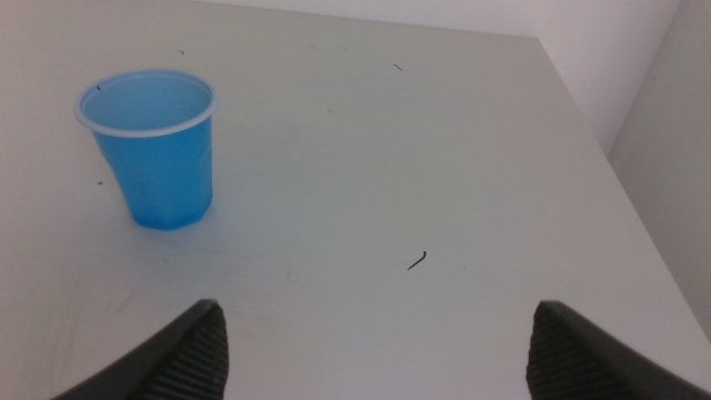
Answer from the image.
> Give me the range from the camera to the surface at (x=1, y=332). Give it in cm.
24.7
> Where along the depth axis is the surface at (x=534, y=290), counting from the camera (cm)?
30.2
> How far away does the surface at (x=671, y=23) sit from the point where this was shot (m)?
0.597
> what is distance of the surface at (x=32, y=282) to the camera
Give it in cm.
27.0
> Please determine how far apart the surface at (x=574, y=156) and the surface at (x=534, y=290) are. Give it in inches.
6.5
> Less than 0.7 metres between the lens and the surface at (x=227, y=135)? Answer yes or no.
yes
